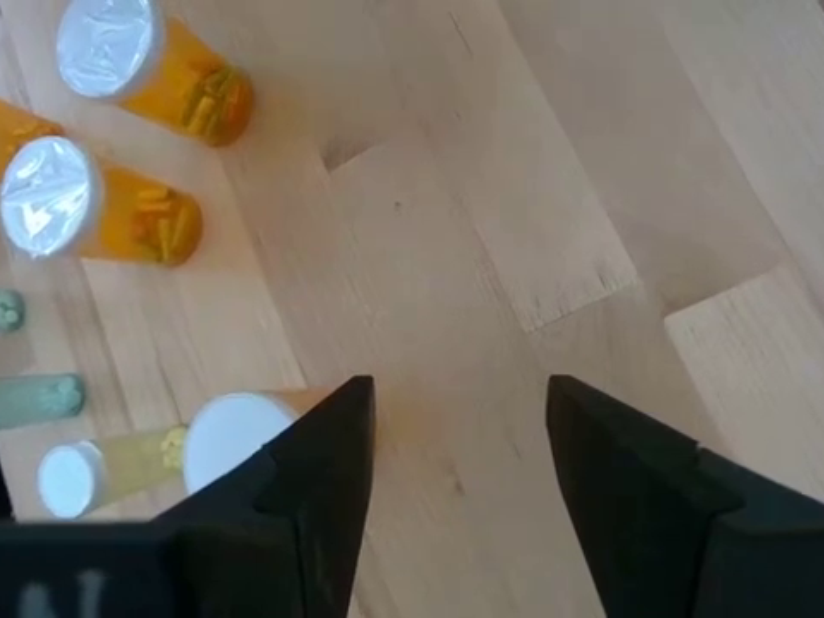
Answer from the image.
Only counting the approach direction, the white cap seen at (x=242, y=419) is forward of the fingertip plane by 5 cm.
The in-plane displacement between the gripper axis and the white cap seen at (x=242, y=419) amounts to 6 cm to the left and 4 cm down.
